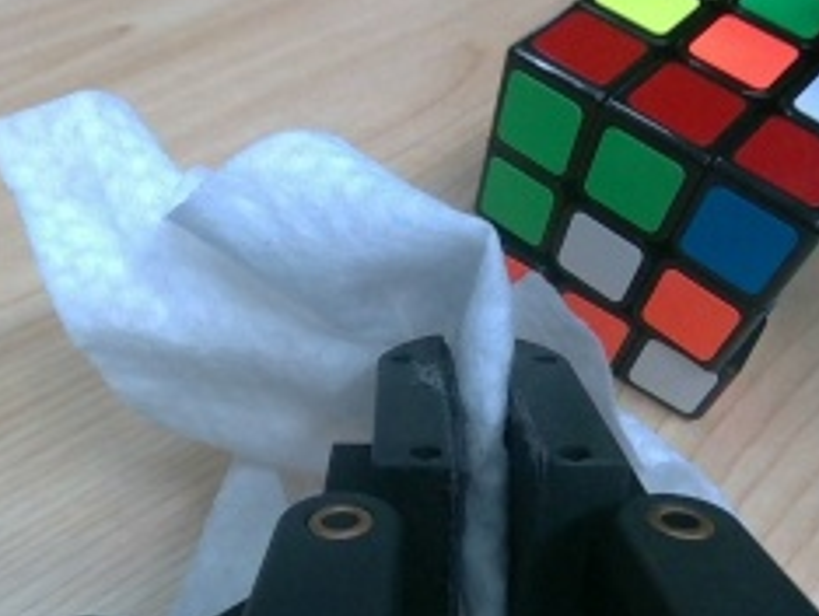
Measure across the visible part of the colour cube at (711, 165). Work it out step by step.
Actual size ≈ 5.4 cm
Opposite edges: (529, 35), (817, 240)
Size in the image = √((817 − 529)² + (240 − 35)²) = 354 px
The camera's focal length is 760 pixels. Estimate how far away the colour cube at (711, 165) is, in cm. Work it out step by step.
Distance = focal length × actual size ÷ size in the image = 760 × 5.4 ÷ 354 = 11.6 cm
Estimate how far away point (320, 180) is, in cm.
8.0
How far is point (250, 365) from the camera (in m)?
0.090
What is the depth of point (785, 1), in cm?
13.0
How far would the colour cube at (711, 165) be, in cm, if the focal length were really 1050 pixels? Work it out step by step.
Distance = focal length × actual size ÷ size in the image = 1050 × 5.4 ÷ 354 = 16.0 cm
